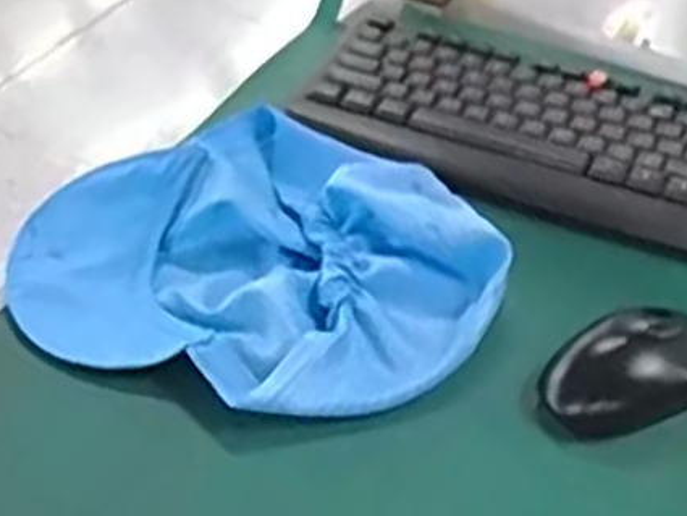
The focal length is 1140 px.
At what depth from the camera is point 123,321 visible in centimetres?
59.3

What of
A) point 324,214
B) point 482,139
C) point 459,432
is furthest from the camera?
point 482,139

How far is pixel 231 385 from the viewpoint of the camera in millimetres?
551

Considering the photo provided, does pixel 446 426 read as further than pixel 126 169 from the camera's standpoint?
No

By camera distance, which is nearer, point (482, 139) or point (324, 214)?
point (324, 214)

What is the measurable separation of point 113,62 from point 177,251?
5.881 ft

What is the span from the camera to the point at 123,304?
0.605m

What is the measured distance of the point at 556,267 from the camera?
629 millimetres

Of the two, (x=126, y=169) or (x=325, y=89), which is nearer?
(x=126, y=169)

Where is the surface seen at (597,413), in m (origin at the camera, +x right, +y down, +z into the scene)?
(0.125, 0.077, 0.553)

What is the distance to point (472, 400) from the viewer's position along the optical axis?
0.565 m

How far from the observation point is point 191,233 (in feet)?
2.094

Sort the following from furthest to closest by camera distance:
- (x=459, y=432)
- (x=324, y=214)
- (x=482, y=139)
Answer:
(x=482, y=139), (x=324, y=214), (x=459, y=432)

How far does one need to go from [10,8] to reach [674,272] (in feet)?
6.272

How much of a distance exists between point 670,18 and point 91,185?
64.42 inches

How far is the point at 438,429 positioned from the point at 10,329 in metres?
0.223

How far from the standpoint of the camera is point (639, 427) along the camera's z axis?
0.557 m

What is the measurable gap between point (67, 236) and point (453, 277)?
212 millimetres

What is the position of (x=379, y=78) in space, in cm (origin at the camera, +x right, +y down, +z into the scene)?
(2.4, -11.8, 75.2)

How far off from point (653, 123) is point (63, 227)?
37.0cm

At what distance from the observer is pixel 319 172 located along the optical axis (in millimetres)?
676

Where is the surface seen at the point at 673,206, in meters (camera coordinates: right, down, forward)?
(0.197, -0.031, 0.667)

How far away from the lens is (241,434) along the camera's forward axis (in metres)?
0.552
